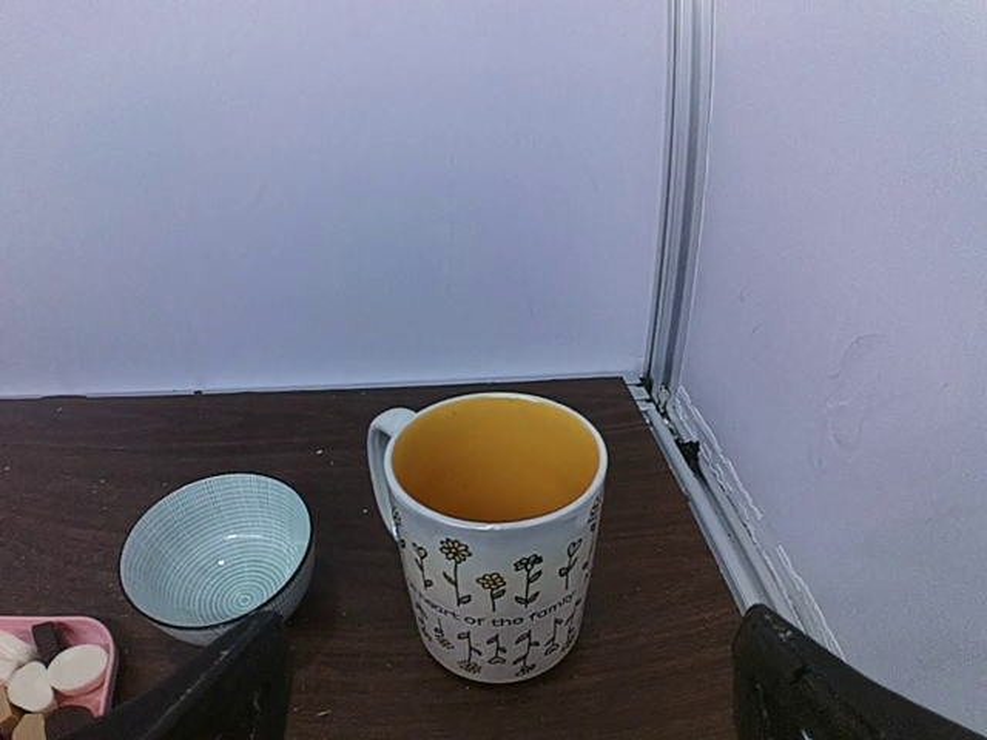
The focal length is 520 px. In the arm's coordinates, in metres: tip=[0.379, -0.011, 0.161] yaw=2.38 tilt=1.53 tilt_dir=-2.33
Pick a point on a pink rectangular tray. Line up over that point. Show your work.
Pink rectangular tray: at (80, 631)
Spot straight below the gripper: below the image
Error right in the image ≈ -0.253 m
Error up in the image ≈ 0.061 m
Image right, in the arm's axes = (cos(yaw), sin(yaw)) = (cos(2.38), sin(2.38)) = (-0.724, 0.690)
Image up, in the arm's axes = (-sin(yaw), cos(yaw)) = (-0.690, -0.724)
Move = error right * image right + error up * image up = -0.253 * (-0.724, 0.690) + 0.061 * (-0.690, -0.724) = (0.141, -0.219) m
Goal = tip + move = (0.379, -0.011) + (0.141, -0.219) = (0.520, -0.230) m
Distance to move = sqrt(0.141^2 + (-0.219)^2) = 0.260 m
Lined up before moving (within 0.02 m)? 0.260 >= 0.02, so no
